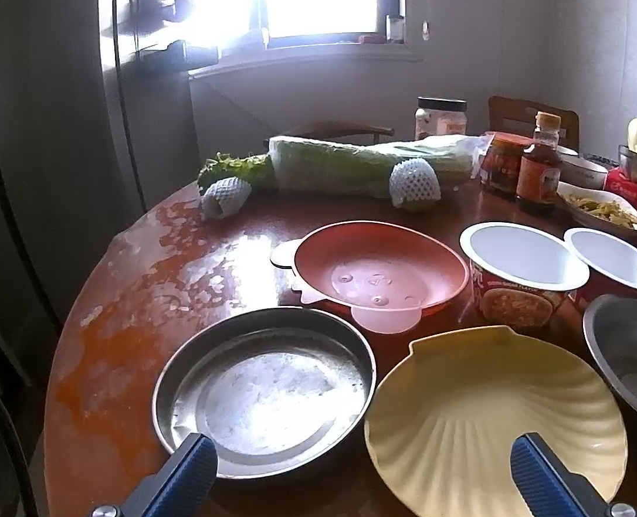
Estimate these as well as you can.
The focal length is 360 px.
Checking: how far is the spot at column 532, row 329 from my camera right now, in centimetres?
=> Depth: 24.2 centimetres.
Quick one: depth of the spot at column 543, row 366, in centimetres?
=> Estimated at 19.2 centimetres.
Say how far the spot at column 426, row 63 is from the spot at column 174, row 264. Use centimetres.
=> It comes to 133.2 centimetres.
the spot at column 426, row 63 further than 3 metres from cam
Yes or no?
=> No
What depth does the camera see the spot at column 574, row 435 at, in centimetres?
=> Close to 15.2 centimetres.
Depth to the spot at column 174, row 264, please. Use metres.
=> Around 0.385 metres.
